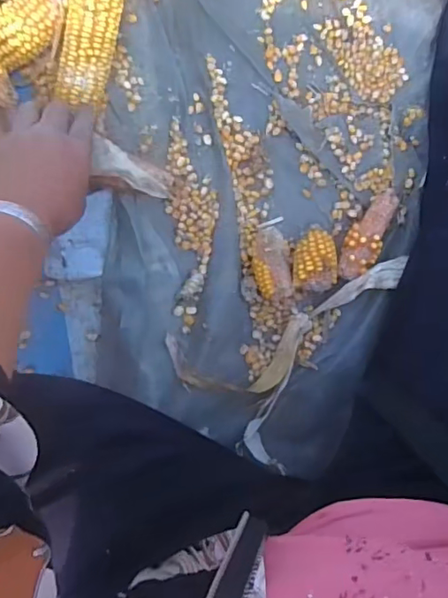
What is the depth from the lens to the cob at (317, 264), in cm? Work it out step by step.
Edge pixels: (314, 228), (314, 291)
Physical size across the line of sight: about 6.6 cm
Size in pixels = 291 - 228 = 63 px
Focal length: about 520 px
Depth = focal length * physical size / size in pixels = 520 * 6.6 / 63 = 54.5 cm
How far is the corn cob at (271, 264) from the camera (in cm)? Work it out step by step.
Edge pixels: (268, 221), (275, 299)
Physical size across the line of sight: about 8.3 cm
Size in pixels = sqrt((275 - 268)^2 + (299 - 221)^2) = 78 px
Depth = focal length * physical size / size in pixels = 520 * 8.3 / 78 = 55.3 cm
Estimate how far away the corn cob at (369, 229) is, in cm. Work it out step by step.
Edge pixels: (386, 190), (350, 280)
Physical size across the line of sight: about 10.4 cm
Size in pixels = sqrt((386 - 350)^2 + (280 - 190)^2) = 97 px
Depth = focal length * physical size / size in pixels = 520 * 10.4 / 97 = 55.8 cm
